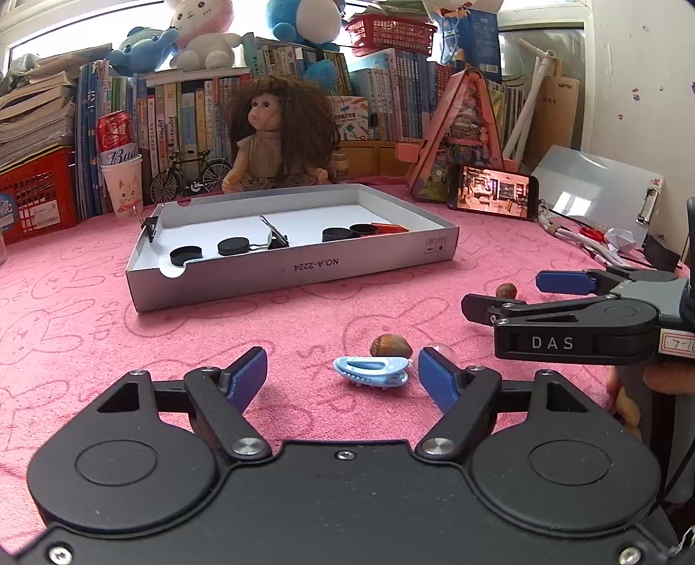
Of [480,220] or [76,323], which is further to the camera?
[480,220]

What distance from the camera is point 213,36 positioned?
0.502 metres

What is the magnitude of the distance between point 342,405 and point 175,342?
11.7cm

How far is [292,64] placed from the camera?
58.3 centimetres

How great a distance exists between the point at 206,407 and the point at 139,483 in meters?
0.032

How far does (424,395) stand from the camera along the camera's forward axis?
0.533 feet

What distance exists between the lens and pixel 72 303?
8.46 inches

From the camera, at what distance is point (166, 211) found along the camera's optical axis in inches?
15.22

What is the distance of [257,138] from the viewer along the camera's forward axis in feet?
1.669

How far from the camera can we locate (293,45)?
56.7cm

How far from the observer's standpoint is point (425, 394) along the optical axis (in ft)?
0.536

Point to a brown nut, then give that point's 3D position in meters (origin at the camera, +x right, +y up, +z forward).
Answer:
[390, 346], at (0.025, -0.040, 0.177)

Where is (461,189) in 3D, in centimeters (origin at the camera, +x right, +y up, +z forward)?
(19.3, 14.2, 50.6)

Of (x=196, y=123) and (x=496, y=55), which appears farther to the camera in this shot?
(x=496, y=55)

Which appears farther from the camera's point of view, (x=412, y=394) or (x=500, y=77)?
(x=500, y=77)

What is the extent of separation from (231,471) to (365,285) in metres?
0.225

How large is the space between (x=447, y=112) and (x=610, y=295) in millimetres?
438

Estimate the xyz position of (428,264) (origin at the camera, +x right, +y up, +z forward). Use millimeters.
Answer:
(82, 9, 313)
